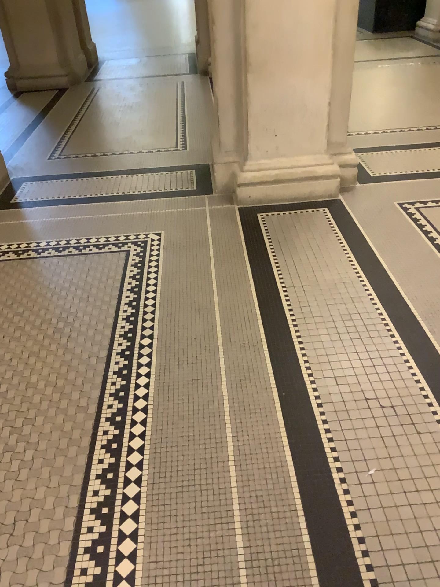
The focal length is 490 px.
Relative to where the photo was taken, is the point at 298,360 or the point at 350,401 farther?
the point at 298,360

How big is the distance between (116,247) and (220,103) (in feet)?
4.03

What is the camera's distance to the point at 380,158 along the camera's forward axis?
12.9 feet

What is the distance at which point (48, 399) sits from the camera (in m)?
1.99

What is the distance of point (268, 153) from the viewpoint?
10.7 feet

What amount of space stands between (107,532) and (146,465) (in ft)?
0.83

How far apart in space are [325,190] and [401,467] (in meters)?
2.16

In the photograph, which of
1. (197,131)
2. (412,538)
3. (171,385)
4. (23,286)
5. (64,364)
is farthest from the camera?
(197,131)

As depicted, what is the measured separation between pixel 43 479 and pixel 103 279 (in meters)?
1.25

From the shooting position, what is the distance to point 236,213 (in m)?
3.32

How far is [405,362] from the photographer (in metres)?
2.04

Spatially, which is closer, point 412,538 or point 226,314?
point 412,538

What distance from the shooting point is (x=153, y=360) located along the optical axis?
7.07 ft

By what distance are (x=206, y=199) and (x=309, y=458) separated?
223 centimetres

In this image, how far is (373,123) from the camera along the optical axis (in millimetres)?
4645

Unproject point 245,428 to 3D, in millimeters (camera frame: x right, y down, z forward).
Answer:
(98, 528, 1815)

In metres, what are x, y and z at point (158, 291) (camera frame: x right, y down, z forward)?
(-0.32, 0.02, 2.58)

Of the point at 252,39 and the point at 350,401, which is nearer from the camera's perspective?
the point at 350,401

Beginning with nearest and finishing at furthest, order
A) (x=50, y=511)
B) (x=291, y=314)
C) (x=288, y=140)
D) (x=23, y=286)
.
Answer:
1. (x=50, y=511)
2. (x=291, y=314)
3. (x=23, y=286)
4. (x=288, y=140)

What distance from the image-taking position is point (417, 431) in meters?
1.76

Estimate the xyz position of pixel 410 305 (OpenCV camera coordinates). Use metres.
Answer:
(0.92, 0.09, 2.33)

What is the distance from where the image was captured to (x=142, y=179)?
3.89 m

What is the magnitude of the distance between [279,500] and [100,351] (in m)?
1.06
